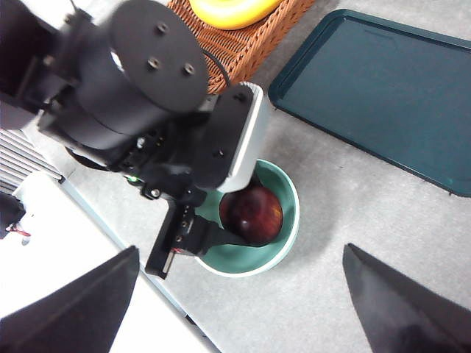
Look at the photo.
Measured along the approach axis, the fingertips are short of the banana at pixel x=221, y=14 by 408 mm.
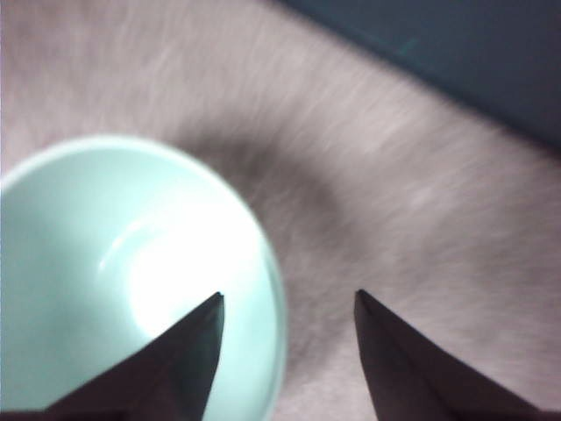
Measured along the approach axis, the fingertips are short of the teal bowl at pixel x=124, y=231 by 53 mm.
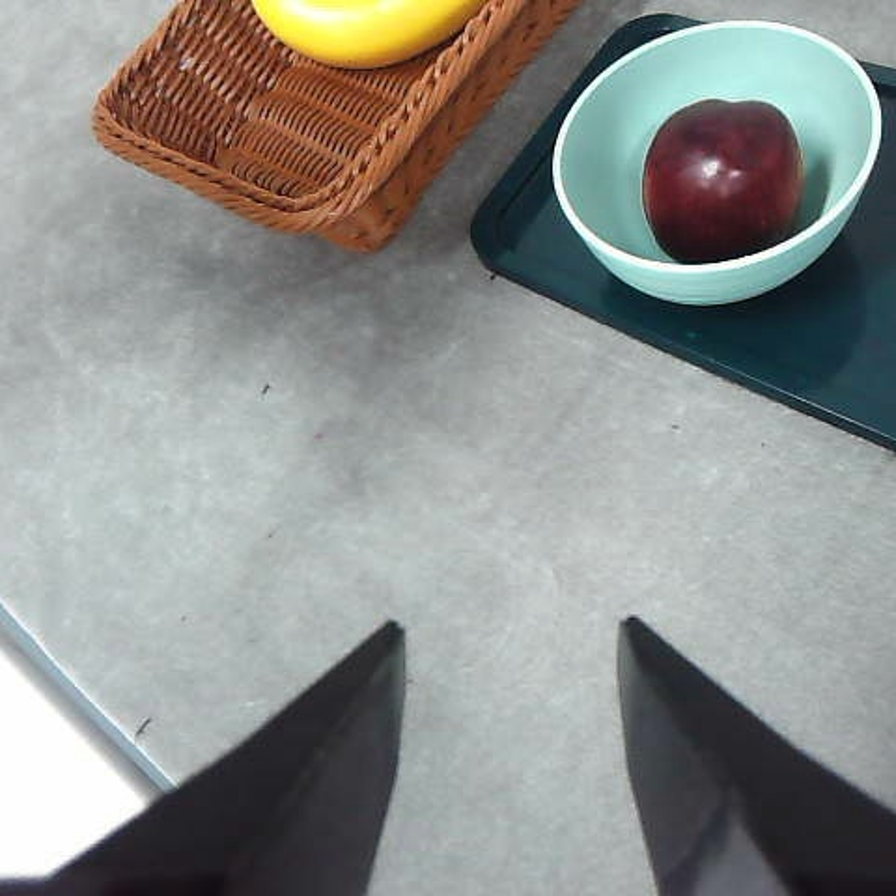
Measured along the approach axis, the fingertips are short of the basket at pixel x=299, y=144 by 385 mm.
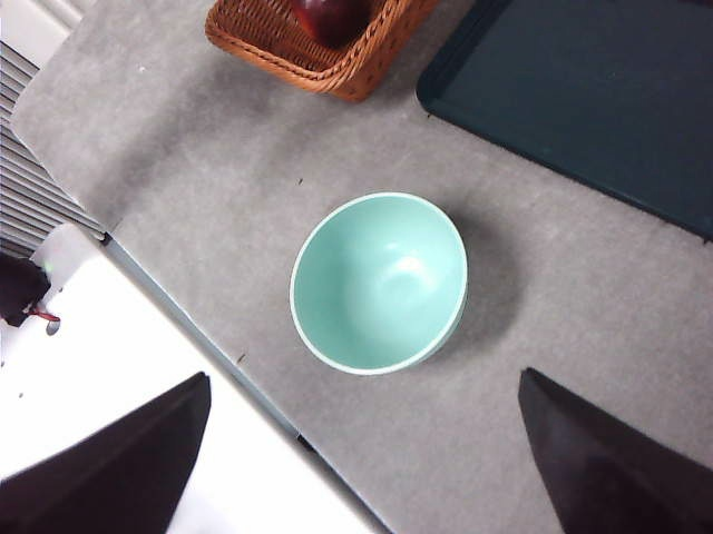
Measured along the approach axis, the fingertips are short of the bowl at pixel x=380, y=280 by 239 mm.
